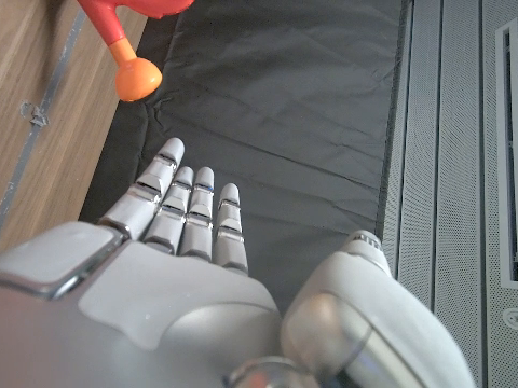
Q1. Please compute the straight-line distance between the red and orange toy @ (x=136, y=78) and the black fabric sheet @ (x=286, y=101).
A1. It comes to 565 mm.

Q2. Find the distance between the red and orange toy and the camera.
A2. It's about 268 mm away.

